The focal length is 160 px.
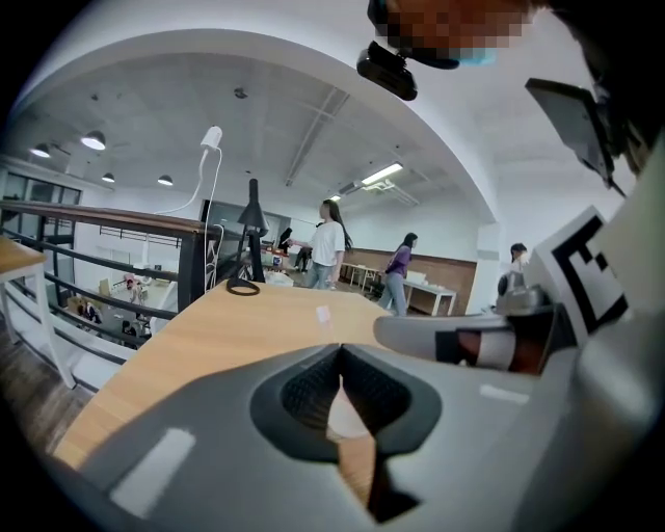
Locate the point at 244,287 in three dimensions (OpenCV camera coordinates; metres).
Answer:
(-0.408, 0.100, 0.646)

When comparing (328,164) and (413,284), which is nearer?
(413,284)

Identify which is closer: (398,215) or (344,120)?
(344,120)

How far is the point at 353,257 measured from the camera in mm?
5559

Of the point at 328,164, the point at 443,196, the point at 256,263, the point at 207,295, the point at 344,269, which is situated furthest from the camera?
the point at 344,269

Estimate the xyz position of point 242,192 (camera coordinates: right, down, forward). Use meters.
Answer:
(-3.059, -2.405, 4.474)

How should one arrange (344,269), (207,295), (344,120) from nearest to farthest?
(207,295), (344,120), (344,269)

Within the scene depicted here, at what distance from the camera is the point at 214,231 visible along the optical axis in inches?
26.72

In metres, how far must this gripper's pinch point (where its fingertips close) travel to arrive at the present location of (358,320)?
0.508

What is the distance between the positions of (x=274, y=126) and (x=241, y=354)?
4.029m

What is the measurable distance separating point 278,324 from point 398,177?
420.1 cm

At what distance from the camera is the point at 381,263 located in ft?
14.672

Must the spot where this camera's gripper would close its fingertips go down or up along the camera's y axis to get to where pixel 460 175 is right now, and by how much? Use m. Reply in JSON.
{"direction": "up", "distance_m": 1.038}

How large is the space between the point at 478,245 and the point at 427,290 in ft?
4.125

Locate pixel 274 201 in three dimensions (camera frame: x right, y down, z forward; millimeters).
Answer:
(-2039, -2178, 4889)

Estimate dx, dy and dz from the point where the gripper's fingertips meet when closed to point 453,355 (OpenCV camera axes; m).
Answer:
(0.065, 0.002, -0.035)

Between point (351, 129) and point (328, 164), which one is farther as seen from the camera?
point (328, 164)

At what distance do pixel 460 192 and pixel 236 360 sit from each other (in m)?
4.251

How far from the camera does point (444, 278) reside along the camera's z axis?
116.19 inches

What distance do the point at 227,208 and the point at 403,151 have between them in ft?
17.953

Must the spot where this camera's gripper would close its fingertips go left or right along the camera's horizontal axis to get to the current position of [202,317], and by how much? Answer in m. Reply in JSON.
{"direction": "left", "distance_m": 0.361}

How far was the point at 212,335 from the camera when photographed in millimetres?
283

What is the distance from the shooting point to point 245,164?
4281 millimetres

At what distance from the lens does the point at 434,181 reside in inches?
119.32

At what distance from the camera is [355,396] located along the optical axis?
0.085m

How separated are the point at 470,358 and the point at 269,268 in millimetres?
1746

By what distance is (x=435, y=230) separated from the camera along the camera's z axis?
10.477 feet
